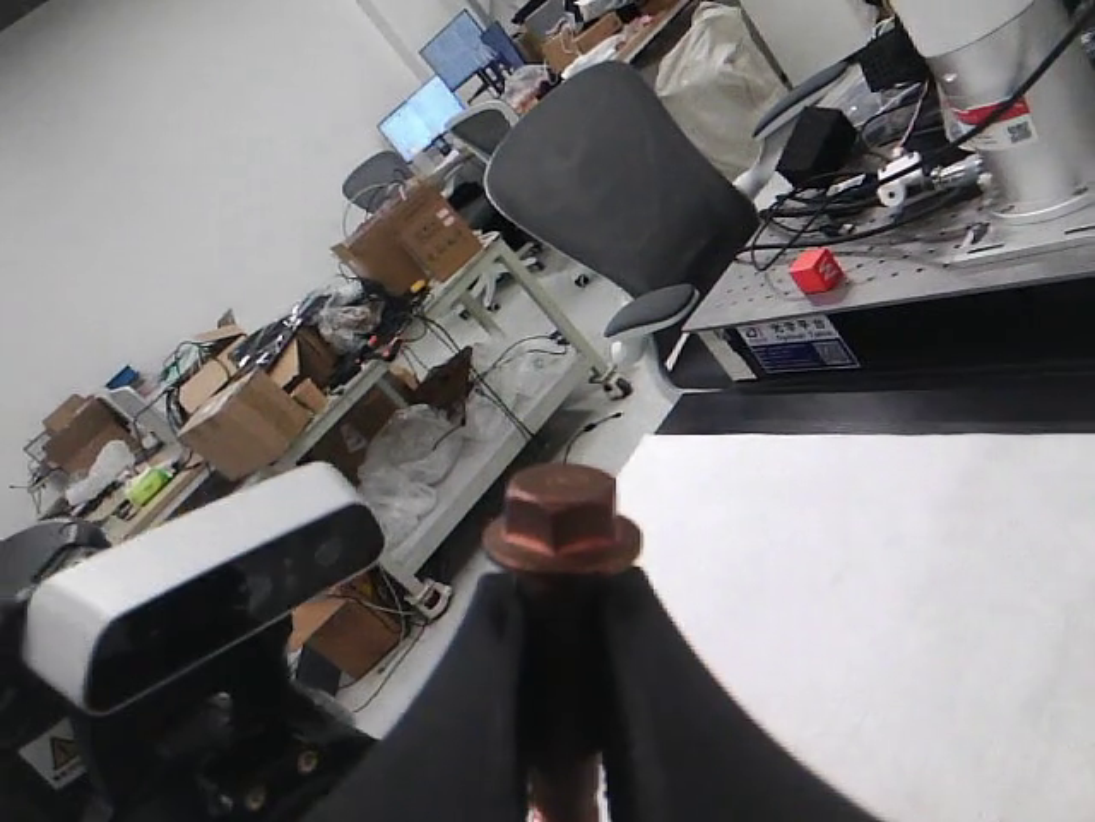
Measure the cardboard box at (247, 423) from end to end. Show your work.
Physical size: about 27.2 cm
Opposite edges: (210, 465), (280, 387)
Size in the image = sqrt((280 - 210)^2 + (465 - 387)^2) = 105 px
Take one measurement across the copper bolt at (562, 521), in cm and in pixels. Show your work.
Physical size: about 1.4 cm
Opposite edges: (562, 464), (562, 572)
Size in the image = 572 - 464 = 108 px
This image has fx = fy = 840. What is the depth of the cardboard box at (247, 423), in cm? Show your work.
Depth = focal length * physical size / size in the image = 840 * 27.2 / 105 = 217.6 cm
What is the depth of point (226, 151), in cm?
358.0
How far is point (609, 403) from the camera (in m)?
2.761
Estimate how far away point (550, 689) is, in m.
0.106
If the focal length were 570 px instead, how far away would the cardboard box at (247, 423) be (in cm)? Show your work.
Depth = focal length * physical size / size in the image = 570 * 27.2 / 105 = 147.7 cm
